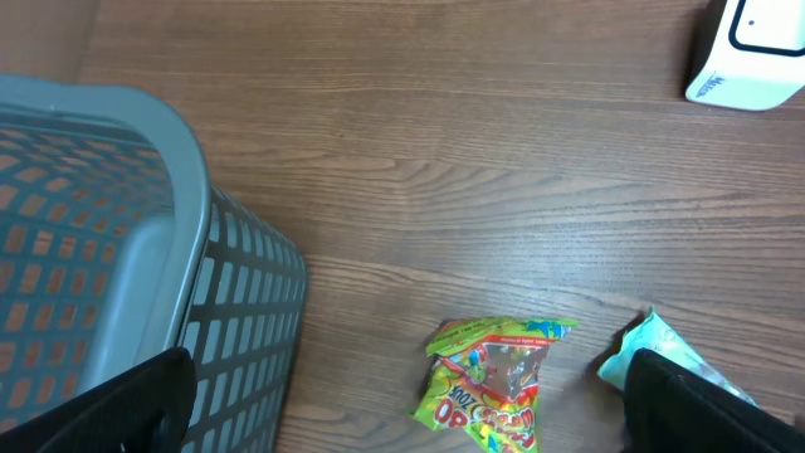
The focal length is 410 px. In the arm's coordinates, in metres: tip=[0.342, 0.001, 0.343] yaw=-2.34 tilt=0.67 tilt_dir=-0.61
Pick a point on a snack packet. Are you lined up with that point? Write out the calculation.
Snack packet: at (479, 400)
Spot straight below the gripper: (442, 326)
Offset right in the picture ≈ 0.036 m
Offset up in the picture ≈ -0.067 m
Picture right, in the arm's axes = (cos(yaw), sin(yaw)) = (cos(-2.34), sin(-2.34)) = (-0.696, -0.718)
Picture up, in the arm's axes = (-sin(yaw), cos(yaw)) = (0.718, -0.696)
Move = offset right × picture right + offset up × picture up = 0.036 × (-0.696, -0.718) + (-0.067) × (0.718, -0.696) = (-0.073, 0.021) m
New position = tip + move = (0.342, 0.001) + (-0.073, 0.021) = (0.269, 0.022) m
Length of the move = √((-0.073)² + 0.021²) = 0.076 m
Lined up (within 0.02 m)? 0.076 ≥ 0.02, so no
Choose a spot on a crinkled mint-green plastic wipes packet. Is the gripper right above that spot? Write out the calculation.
Crinkled mint-green plastic wipes packet: at (652, 335)
Spot straight below the gripper: (442, 326)
Offset right in the picture ≈ 0.206 m
Offset up in the picture ≈ -0.005 m
Picture right, in the arm's axes = (cos(yaw), sin(yaw)) = (cos(-2.34), sin(-2.34)) = (-0.696, -0.718)
Picture up, in the arm's axes = (-sin(yaw), cos(yaw)) = (0.718, -0.696)
Move = offset right × picture right + offset up × picture up = 0.206 × (-0.696, -0.718) + (-0.005) × (0.718, -0.696) = (-0.147, -0.144) m
New position = tip + move = (0.342, 0.001) + (-0.147, -0.144) = (0.195, -0.143) m
Length of the move = √((-0.147)² + (-0.144)²) = 0.206 m
Lined up (within 0.02 m)? 0.206 ≥ 0.02, so no
